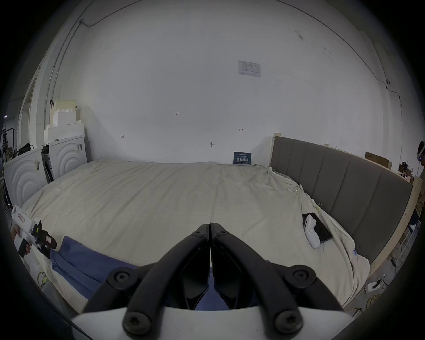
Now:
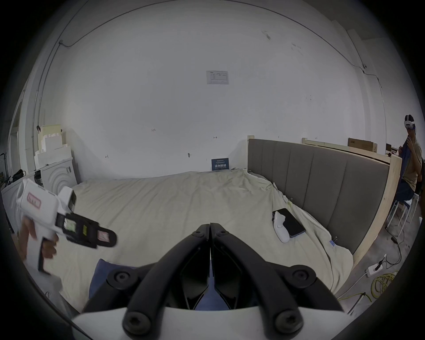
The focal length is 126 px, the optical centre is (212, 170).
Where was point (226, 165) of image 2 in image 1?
[248, 160]
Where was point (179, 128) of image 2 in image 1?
[204, 115]
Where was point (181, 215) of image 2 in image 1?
[206, 208]
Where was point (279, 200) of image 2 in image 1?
[308, 204]
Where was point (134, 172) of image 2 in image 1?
[150, 156]
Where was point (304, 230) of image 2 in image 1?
[331, 237]
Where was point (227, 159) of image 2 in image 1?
[250, 154]
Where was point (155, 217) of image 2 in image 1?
[175, 208]
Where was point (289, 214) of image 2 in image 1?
[317, 219]
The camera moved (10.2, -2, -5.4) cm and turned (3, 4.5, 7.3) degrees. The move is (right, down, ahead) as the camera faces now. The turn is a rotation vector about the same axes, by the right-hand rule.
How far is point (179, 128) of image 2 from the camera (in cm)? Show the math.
Same point in image 1: (204, 115)
Lens distortion: small
Without the rotation = (204, 115) rotated by (-3, -4.5, -7.3) degrees = (188, 124)
Disparity in x = 188 − 179 = 9 px, too small to triangulate
Depth by eye ≈ 113.7 cm
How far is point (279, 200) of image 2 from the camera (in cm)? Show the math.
Same point in image 1: (308, 204)
Lens distortion: too large to triangulate
Depth by eye ≈ 55.5 cm
